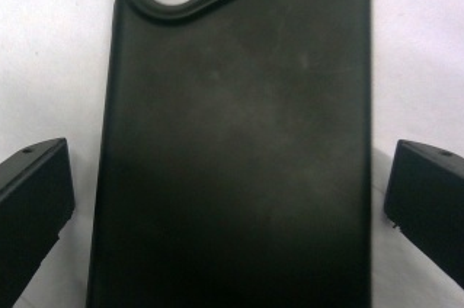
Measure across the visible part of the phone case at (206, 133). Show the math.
Actual size ≈ 7.7 cm
Opposite edges: (103, 133), (370, 133)
Size in pixels = 370 - 103 = 267 px
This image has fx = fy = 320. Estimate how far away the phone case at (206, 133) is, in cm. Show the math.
Distance = focal length · actual size / size in pixels = 320 · 7.7 / 267 = 9.2 cm
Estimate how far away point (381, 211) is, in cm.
8.7
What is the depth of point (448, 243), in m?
0.066
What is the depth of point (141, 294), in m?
0.086
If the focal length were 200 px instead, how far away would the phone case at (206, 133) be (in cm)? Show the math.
Distance = focal length · actual size / size in pixels = 200 · 7.7 / 267 = 5.8 cm
